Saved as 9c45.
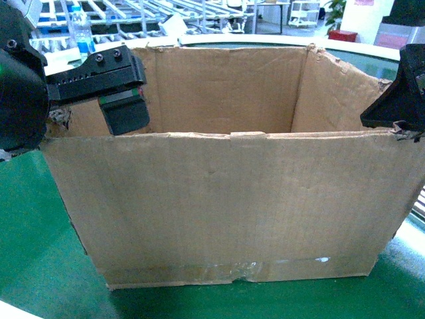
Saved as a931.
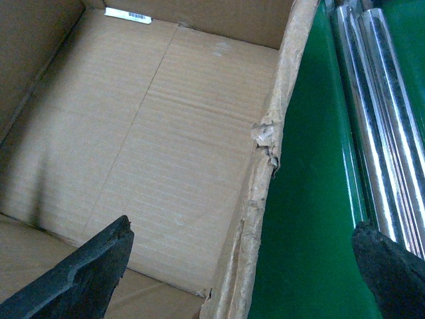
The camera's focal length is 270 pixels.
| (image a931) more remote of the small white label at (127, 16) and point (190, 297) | The small white label at (127, 16). |
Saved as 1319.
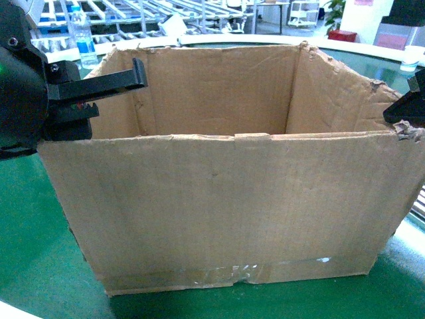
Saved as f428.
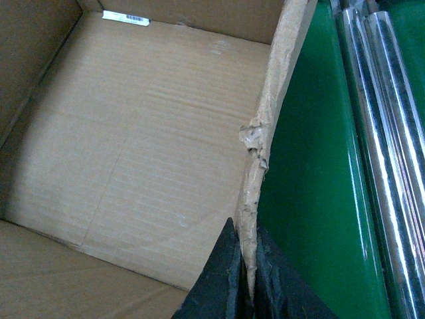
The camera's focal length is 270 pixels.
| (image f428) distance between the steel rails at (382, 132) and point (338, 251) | 15 cm. |
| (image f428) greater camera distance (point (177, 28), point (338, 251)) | Point (177, 28). |
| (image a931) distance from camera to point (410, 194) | 29 cm. |
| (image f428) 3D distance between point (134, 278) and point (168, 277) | 3 cm. |
